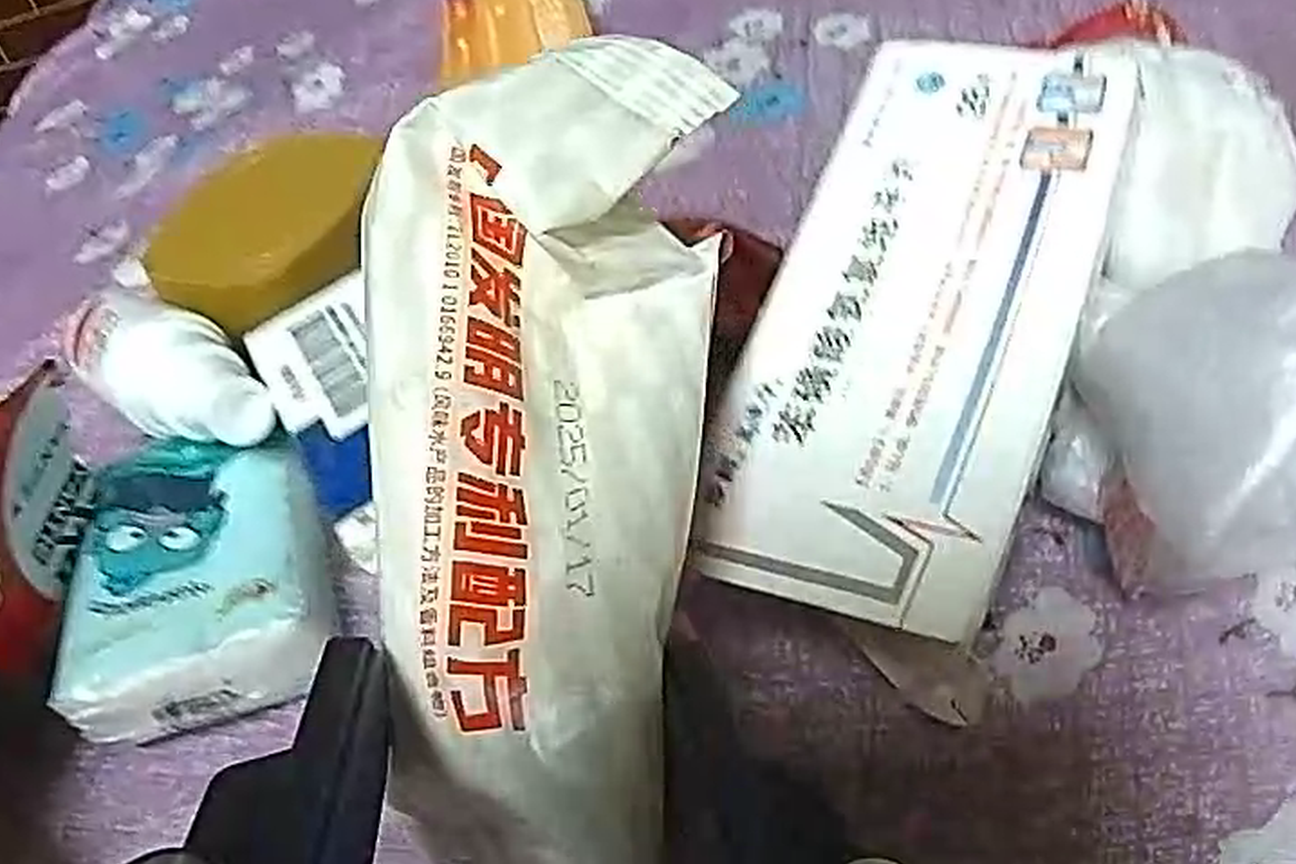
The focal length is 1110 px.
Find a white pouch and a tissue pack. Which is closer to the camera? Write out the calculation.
White pouch: at (529, 477), depth ≈ 12.4 cm
Tissue pack: at (186, 603), depth ≈ 19.9 cm
Comparison: 12.4 < 19.9
Closer to the camera: white pouch
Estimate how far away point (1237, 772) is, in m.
0.132
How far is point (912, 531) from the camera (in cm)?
13.7
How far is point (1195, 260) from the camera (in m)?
0.174
